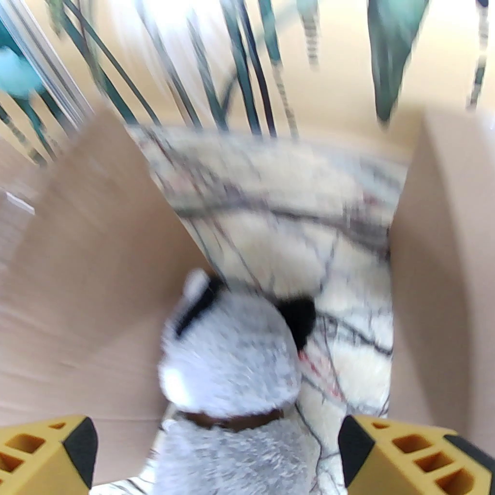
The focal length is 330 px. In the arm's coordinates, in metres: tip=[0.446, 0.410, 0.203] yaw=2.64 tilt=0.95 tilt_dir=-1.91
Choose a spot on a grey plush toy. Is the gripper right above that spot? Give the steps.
Grey plush toy: pixel (228, 370)
Where the gripper would land: (264, 403)
Error right in the image ≈ -0.020 m
Error up in the image ≈ 0.022 m
Image right, in the arm's axes = (cos(yaw), sin(yaw)) = (cos(2.64), sin(2.64)) = (-0.877, 0.481)
Image up, in the arm's axes = (-sin(yaw), cos(yaw)) = (-0.481, -0.877)
Move = error right × image right + error up × image up = -0.020 × (-0.877, 0.481) + 0.022 × (-0.481, -0.877) = (0.007, -0.029) m
Goal = tip + move = (0.446, 0.410) + (0.007, -0.029) = (0.453, 0.381) m
Length of the move = √(0.007² + (-0.029)²) = 0.030 m
Lined up (within 0.02 m)? 0.030 ≥ 0.02, so no
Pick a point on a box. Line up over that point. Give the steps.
Box: pixel (475, 246)
Where the gripper would land: (264, 403)
Error right in the image ≈ 0.123 m
Error up in the image ≈ 0.059 m
Image right, in the arm's axes = (cos(yaw), sin(yaw)) = (cos(2.64), sin(2.64)) = (-0.877, 0.481)
Image up, in the arm's axes = (-sin(yaw), cos(yaw)) = (-0.481, -0.877)
Move = error right × image right + error up × image up = 0.123 × (-0.877, 0.481) + 0.059 × (-0.481, -0.877) = (-0.136, 0.007) m
Goal = tip + move = (0.446, 0.410) + (-0.136, 0.007) = (0.310, 0.417) m
Length of the move = √((-0.136)² + 0.007²) = 0.136 m
Lined up already (within 0.02 m)? 0.136 ≥ 0.02, so no
